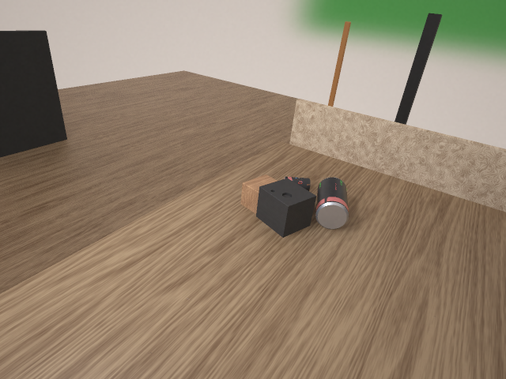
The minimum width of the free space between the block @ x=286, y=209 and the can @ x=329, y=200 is 6 millimetres.
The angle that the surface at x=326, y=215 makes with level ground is 90 degrees.
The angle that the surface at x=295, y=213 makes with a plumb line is 0 degrees.
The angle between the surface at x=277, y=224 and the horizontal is 90 degrees.
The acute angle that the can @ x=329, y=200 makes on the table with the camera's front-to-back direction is 9 degrees.
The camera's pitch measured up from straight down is 60 degrees.
